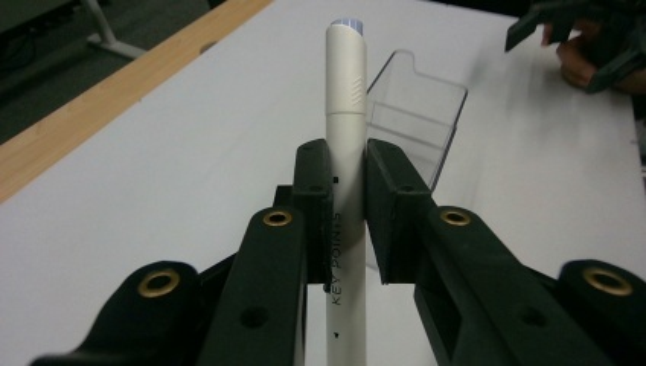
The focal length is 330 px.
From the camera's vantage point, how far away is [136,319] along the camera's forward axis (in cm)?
5.1

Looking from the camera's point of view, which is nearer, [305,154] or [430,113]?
[305,154]

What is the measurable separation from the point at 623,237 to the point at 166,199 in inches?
15.30

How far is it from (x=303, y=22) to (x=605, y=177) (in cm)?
42.0

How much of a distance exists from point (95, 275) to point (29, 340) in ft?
0.17

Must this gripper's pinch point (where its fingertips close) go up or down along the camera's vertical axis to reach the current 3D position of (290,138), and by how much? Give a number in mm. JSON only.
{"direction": "up", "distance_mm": 42}

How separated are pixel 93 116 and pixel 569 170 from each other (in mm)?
509

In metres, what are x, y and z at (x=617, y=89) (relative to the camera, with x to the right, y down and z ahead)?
(0.348, -0.111, 0.388)

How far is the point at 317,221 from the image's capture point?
77mm

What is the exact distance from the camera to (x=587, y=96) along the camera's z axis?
15.07 inches

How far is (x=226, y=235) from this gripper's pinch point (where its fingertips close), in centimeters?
18.9

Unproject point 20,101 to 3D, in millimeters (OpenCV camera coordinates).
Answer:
(-1300, -352, 1411)

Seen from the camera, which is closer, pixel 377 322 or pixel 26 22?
pixel 377 322

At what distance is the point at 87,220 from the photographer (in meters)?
0.28

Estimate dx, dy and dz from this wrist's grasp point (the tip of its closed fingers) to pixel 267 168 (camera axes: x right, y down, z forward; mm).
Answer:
(-58, -9, 207)

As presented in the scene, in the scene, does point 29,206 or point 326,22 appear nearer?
point 29,206

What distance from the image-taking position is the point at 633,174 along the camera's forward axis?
0.31m

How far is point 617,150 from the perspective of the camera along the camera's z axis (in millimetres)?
330

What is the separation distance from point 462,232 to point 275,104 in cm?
33.3

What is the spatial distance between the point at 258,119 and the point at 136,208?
14.7cm

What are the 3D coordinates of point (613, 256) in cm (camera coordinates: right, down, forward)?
(23.0, 5.8, 26.0)

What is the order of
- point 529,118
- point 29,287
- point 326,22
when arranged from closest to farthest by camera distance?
point 29,287, point 529,118, point 326,22

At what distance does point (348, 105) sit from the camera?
0.319ft

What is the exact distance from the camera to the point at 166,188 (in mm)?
300

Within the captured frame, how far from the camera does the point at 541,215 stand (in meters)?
0.28

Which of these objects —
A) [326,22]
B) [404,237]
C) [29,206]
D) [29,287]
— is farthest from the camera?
[326,22]

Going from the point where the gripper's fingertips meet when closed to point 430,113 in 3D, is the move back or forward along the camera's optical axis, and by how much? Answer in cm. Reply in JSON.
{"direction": "forward", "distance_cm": 17.0}
